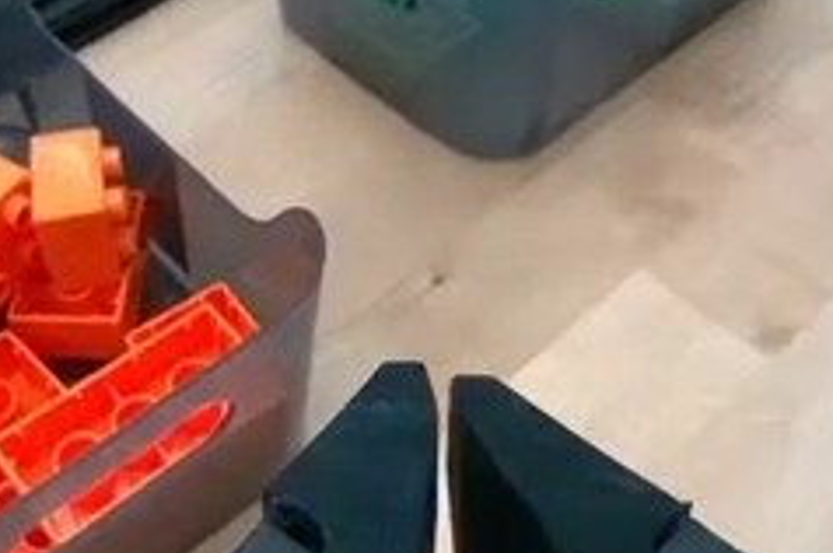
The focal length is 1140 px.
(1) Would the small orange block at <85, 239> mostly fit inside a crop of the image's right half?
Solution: No.
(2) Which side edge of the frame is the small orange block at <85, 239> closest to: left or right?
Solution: Left.
